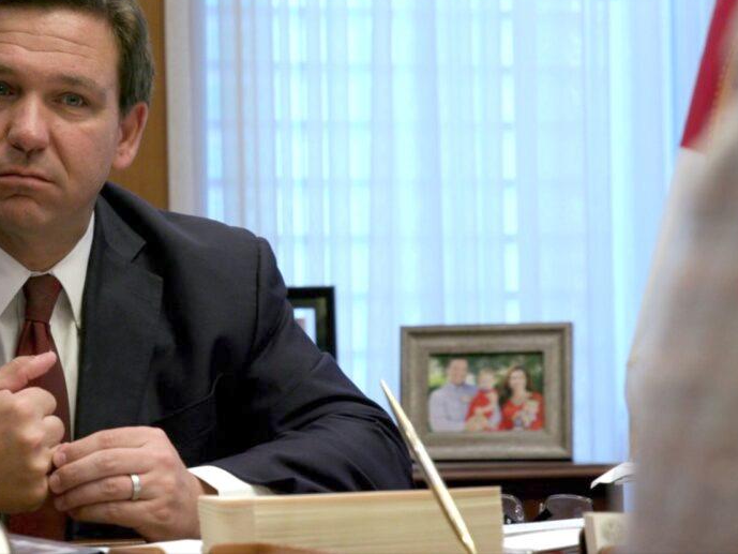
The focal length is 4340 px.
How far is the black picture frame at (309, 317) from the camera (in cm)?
412.0
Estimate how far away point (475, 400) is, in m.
4.12
